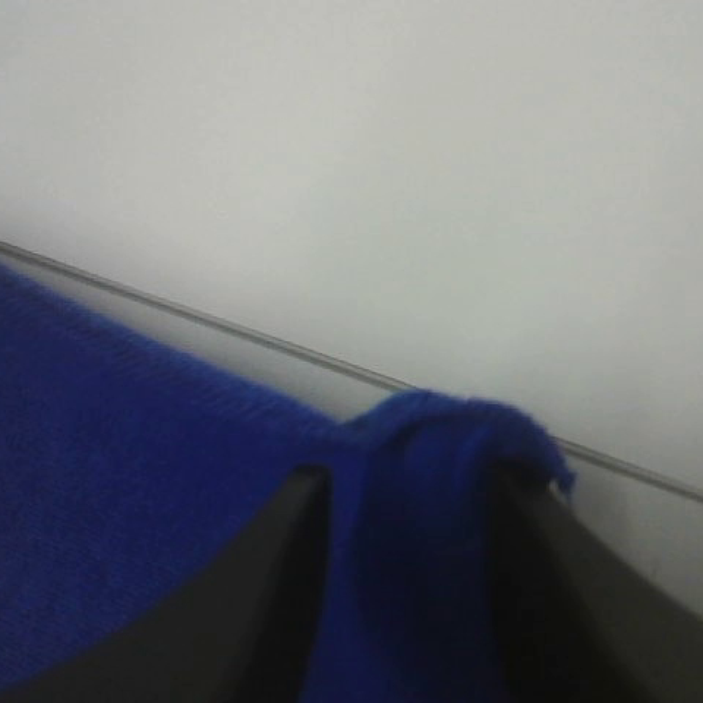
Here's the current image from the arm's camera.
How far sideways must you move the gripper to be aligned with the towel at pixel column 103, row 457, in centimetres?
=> left by 7.1
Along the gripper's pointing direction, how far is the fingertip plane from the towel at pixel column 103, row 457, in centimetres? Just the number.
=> 5.4
